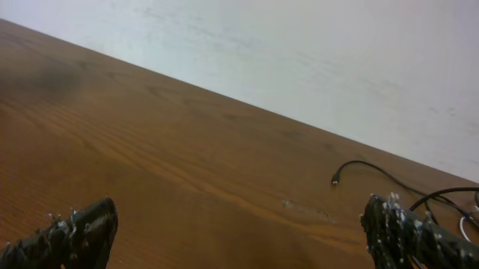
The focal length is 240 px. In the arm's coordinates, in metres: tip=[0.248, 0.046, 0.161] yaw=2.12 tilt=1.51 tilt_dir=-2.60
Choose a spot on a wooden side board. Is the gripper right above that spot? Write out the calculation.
Wooden side board: pixel (115, 131)
Where the gripper would land: below the picture
Error right in the picture ≈ -0.177 m
Error up in the picture ≈ 0.290 m
Picture right, in the arm's axes = (cos(yaw), sin(yaw)) = (cos(2.12), sin(2.12)) = (-0.522, 0.853)
Picture up, in the arm's axes = (-sin(yaw), cos(yaw)) = (-0.853, -0.522)
Move = error right × picture right + error up × picture up = -0.177 × (-0.522, 0.853) + 0.290 × (-0.853, -0.522) = (-0.155, -0.302) m
Target = tip + move = (0.248, 0.046) + (-0.155, -0.302) = (0.093, -0.256) m
Distance to move = √((-0.155)² + (-0.302)²) = 0.339 m
Lined up (within 0.02 m)? 0.339 ≥ 0.02, so no
